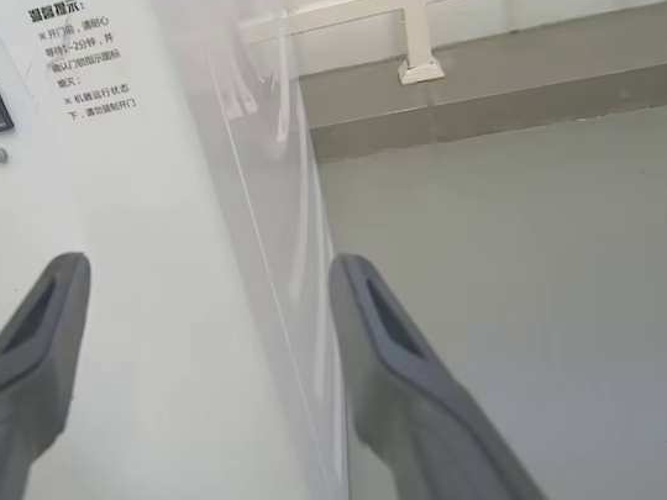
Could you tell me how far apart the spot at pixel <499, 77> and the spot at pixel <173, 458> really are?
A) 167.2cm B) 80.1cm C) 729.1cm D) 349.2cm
B
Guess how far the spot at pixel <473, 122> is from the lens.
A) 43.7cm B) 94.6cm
B
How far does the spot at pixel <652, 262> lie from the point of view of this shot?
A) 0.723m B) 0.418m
A
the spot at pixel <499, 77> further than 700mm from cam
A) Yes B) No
A
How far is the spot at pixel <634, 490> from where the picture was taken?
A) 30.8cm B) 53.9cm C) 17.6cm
B
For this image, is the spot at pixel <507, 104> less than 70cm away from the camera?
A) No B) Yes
A
